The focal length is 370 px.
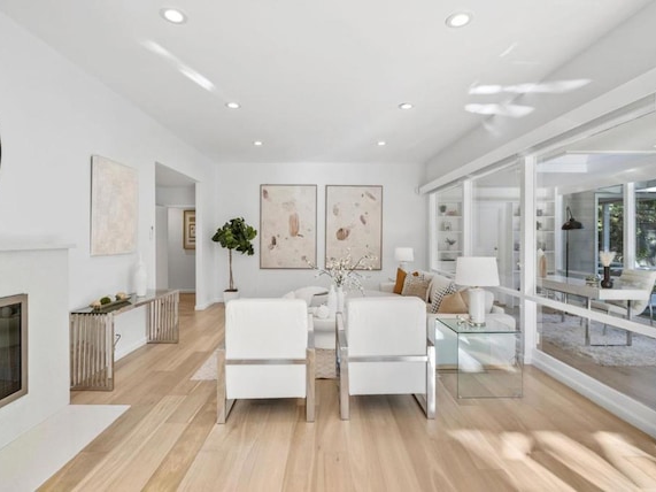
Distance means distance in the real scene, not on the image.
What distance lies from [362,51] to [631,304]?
8.70 ft

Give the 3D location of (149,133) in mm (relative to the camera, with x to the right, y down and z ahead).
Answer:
(-2135, -1342, 4398)

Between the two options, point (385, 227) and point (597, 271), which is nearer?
point (597, 271)

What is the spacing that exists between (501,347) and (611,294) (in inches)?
48.7

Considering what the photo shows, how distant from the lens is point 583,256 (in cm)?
311

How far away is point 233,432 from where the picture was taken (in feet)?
7.92

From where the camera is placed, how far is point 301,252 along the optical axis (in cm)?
705

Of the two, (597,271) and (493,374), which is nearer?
(597,271)

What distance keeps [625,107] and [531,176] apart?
1.34 meters

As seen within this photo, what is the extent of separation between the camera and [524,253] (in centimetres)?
380

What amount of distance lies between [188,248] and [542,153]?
7.20 meters

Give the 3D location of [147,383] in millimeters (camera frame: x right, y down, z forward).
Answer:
(-1585, 1205, 3225)

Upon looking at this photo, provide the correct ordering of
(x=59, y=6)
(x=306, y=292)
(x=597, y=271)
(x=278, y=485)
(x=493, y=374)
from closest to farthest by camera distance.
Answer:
(x=278, y=485) < (x=59, y=6) < (x=597, y=271) < (x=493, y=374) < (x=306, y=292)

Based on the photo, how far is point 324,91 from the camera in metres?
3.60

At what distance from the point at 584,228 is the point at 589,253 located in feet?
0.69

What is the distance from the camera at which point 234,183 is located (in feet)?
23.2

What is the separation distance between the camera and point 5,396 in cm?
231

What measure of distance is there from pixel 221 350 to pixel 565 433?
2.35 metres

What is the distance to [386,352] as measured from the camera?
8.62 ft

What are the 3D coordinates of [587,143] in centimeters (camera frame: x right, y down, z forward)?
(210, -83, 301)

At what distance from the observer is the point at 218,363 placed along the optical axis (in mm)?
2544

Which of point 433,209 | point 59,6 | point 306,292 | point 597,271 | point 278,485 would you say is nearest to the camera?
point 278,485

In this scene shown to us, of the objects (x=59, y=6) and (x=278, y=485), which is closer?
(x=278, y=485)
